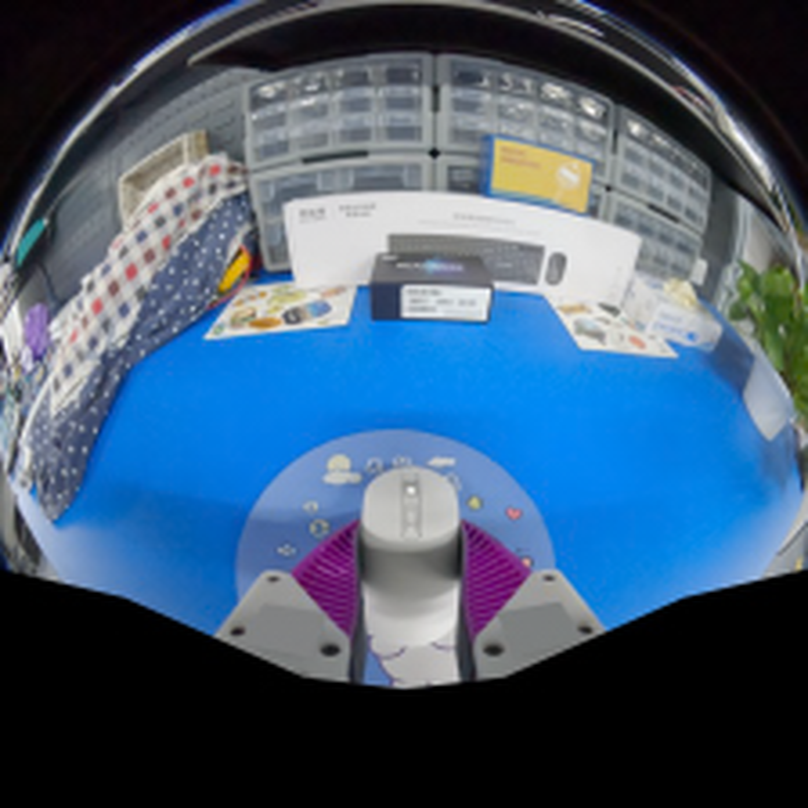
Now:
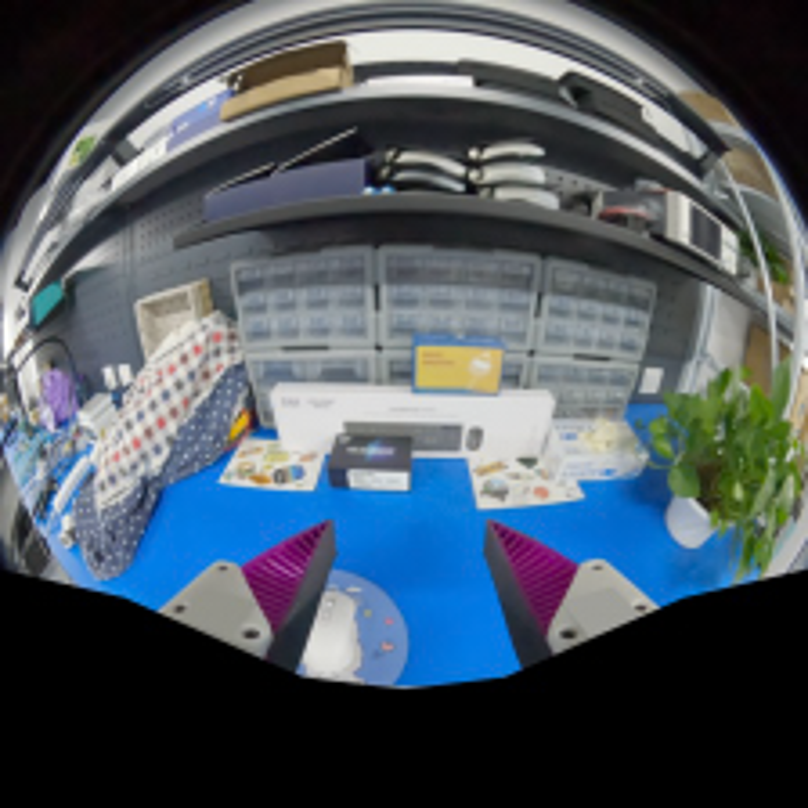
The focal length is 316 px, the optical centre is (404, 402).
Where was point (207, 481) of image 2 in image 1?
[190, 341]
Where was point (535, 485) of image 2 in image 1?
[628, 333]
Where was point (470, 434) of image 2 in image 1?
[552, 262]
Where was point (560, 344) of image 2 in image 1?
[636, 188]
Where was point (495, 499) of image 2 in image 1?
[595, 340]
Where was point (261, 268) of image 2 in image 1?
[284, 79]
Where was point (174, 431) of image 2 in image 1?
[148, 279]
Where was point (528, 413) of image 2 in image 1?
[615, 247]
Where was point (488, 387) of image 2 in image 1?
[576, 204]
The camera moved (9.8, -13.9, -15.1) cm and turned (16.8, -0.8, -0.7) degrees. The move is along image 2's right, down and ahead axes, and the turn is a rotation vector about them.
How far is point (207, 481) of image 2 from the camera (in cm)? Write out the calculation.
Match in image 1: (190, 341)
Lens distortion: too large to triangulate
Depth by eye ≈ 53.0 cm
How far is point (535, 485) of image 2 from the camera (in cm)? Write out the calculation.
Match in image 1: (628, 333)
Lens distortion: too large to triangulate
Depth by eye ≈ 53.4 cm
